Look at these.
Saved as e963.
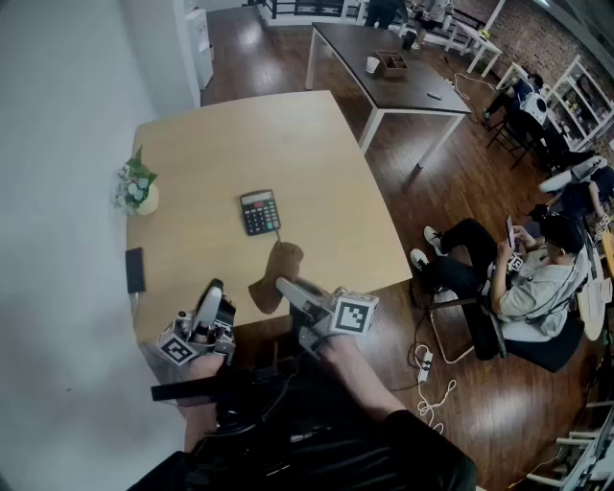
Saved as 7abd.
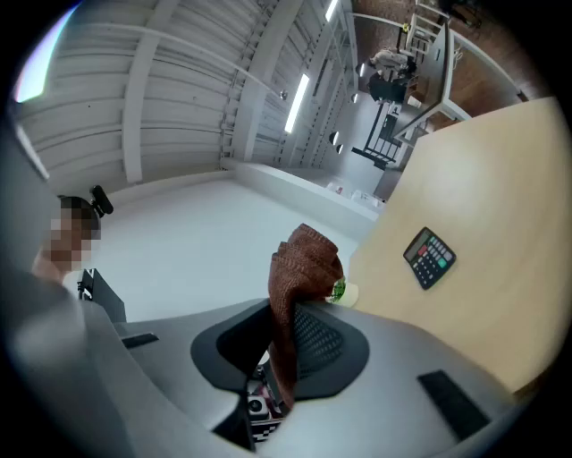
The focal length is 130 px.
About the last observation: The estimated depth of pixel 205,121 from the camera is 1.40 meters.
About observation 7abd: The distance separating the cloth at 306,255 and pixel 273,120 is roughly 3.47 meters.
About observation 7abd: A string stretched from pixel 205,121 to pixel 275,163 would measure 2.38 meters.
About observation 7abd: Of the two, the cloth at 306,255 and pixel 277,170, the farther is pixel 277,170.
